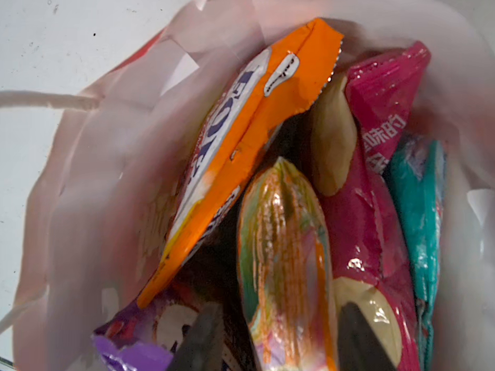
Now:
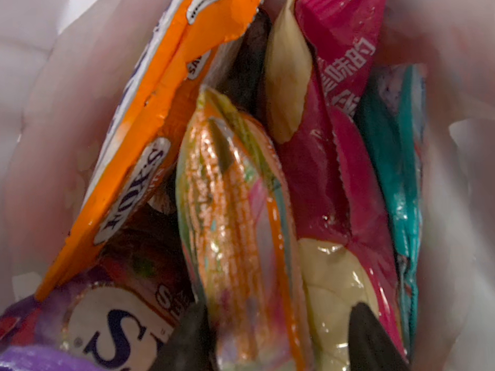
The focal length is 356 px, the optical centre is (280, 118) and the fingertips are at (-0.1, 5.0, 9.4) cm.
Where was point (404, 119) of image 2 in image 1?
[428, 184]
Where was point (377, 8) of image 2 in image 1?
[410, 95]
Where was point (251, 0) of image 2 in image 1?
[315, 82]
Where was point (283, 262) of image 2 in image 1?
[324, 293]
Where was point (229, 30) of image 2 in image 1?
[297, 105]
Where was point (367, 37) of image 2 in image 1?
[400, 114]
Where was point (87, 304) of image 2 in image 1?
[167, 317]
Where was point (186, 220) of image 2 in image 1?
[251, 252]
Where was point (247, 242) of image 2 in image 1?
[299, 274]
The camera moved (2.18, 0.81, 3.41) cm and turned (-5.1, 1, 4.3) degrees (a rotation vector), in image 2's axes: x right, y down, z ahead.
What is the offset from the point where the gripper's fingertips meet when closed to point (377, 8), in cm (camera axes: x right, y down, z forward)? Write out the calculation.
Same point in image 1: (410, 95)
Lens distortion: small, but non-square pixels can throw off triangulation
Depth ≈ 13.4 cm
Right of the camera ≈ 3.6 cm
Down from the camera ≈ -3.9 cm
Offset = (right, down, depth) - fingertips = (3.6, -3.9, 13.4) - (-0.1, 5.0, 9.4) = (3.7, -8.9, 4.0) cm
Between the fingers? no
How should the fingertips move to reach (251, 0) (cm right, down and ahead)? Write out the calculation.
Same point in image 1: (315, 82)
Lens distortion: small
With the camera's turn undone = (315, 82) rotated by (5.1, -1, -4.3) degrees = (305, 47)
Parallax in x = 305 - 251 = 54 px
Pixels from centre = 305 - 280 = 25 px
Depth = (focal length * move right - pixels from centre * move ahead) / parallax = (356 * 2.18 - 25 * 3.41) / 54 = (776.08 - 85.25) / 54 = 690.83 / 54 = 12.8 cm
Right of the camera ≈ -1.0 cm
Down from the camera ≈ -4.0 cm
Offset = (right, down, depth) - fingertips = (-1.0, -4.0, 12.8) - (-0.1, 5.0, 9.4) = (-0.9, -9.0, 3.4) cm
Between the fingers? no
